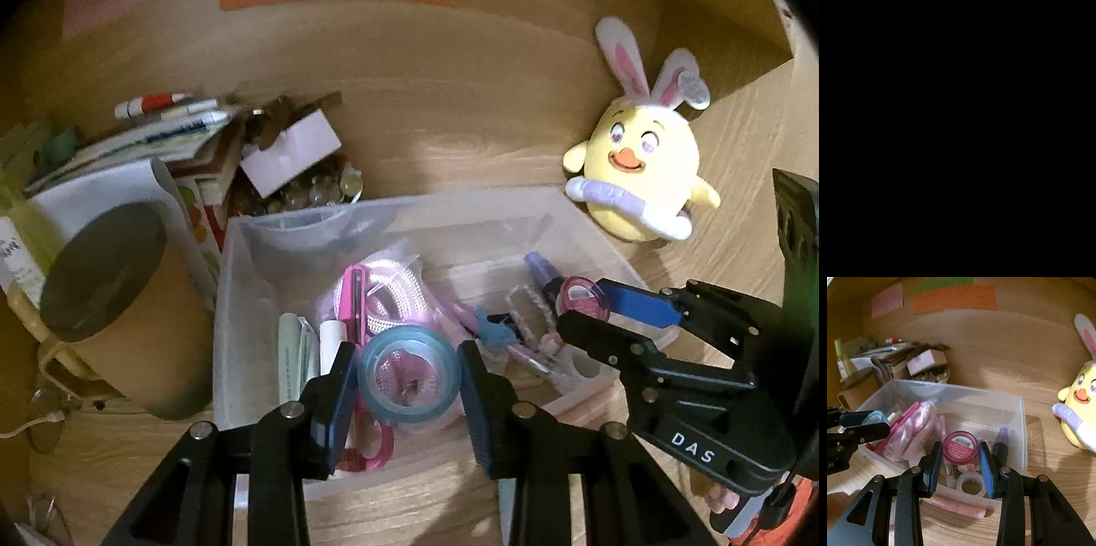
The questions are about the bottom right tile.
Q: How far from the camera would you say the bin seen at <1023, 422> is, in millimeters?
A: It's about 147mm away.
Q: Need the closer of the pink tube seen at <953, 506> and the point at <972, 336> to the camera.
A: The pink tube seen at <953, 506> is closest.
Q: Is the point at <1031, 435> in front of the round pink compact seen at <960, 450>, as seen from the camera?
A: no
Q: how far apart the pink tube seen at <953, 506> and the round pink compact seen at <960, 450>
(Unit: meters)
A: It comes to 0.08m.
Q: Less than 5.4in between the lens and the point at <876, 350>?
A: no
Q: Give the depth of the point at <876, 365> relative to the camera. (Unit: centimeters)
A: The camera is 21cm from the point at <876, 365>.
